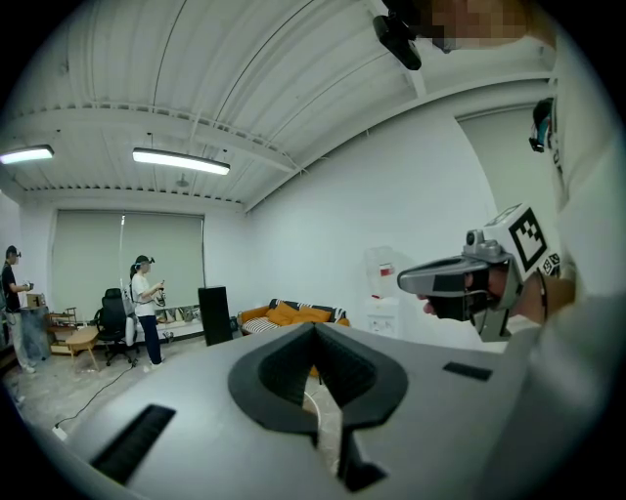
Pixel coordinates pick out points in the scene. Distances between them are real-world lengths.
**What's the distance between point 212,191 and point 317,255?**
8.7 ft

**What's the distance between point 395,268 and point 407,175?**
3.2 ft

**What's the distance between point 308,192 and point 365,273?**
4.8 ft

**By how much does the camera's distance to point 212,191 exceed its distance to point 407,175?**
4.7 ft

